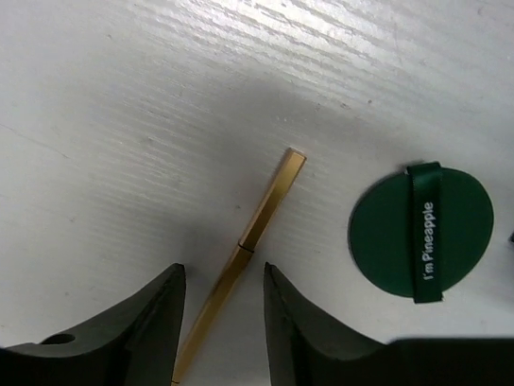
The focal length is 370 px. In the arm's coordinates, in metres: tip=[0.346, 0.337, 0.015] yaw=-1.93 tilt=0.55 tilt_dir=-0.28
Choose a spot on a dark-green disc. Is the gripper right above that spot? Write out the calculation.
Dark-green disc: pixel (381, 222)
Where the gripper would land: (223, 273)
Offset right in the image ≈ 0.058 m
Offset up in the image ≈ 0.025 m
Image right, in the arm's axes = (cos(yaw), sin(yaw)) = (cos(-1.93), sin(-1.93)) = (-0.352, -0.936)
Image up, in the arm's axes = (-sin(yaw), cos(yaw)) = (0.936, -0.352)
Move = offset right × image right + offset up × image up = 0.058 × (-0.352, -0.936) + 0.025 × (0.936, -0.352) = (0.003, -0.063) m
Goal = tip + move = (0.346, 0.337) + (0.003, -0.063) = (0.349, 0.274) m
Distance to move = √(0.003² + (-0.063)²) = 0.063 m
Lined up (within 0.02 m)? 0.063 ≥ 0.02, so no
